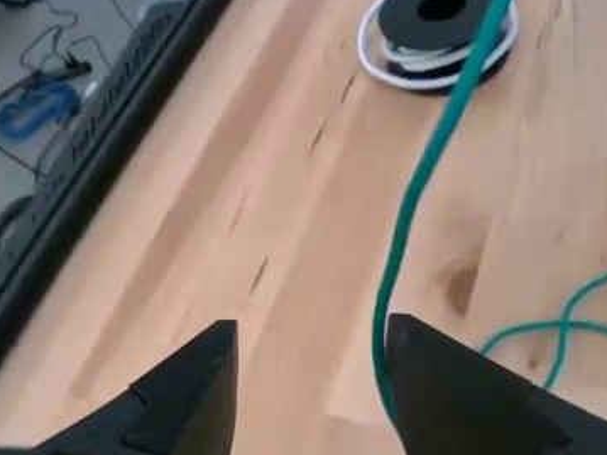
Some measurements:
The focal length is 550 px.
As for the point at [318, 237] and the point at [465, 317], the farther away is the point at [318, 237].
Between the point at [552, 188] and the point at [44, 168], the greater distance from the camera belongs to the point at [44, 168].
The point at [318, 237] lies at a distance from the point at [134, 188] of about 5.2 in.
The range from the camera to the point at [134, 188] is 13.3 in.
